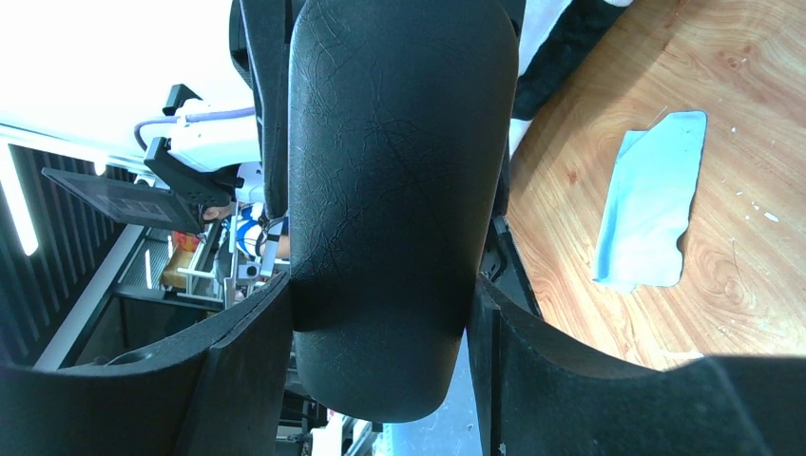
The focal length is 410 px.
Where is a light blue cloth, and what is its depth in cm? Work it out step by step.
Location: (656, 171)
Edge pixels: (633, 288), (662, 120)
Apparent size = sqrt((662 - 633)^2 + (288 - 120)^2) = 170 px
Real size: about 14.0 cm
Depth = focal length * real size / apparent size = 410 * 14.0 / 170 = 33.8 cm
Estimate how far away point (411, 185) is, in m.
0.106
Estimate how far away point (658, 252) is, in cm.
31.6
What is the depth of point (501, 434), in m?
0.090
